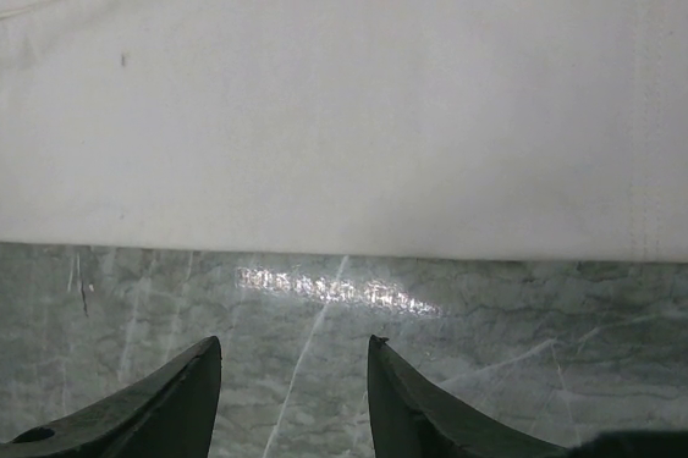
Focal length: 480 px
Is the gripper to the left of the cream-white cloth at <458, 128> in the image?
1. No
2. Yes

2. Yes

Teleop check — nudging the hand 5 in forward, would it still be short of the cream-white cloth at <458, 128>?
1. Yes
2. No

2. No

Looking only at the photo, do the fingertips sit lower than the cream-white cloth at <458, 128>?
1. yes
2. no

1. yes

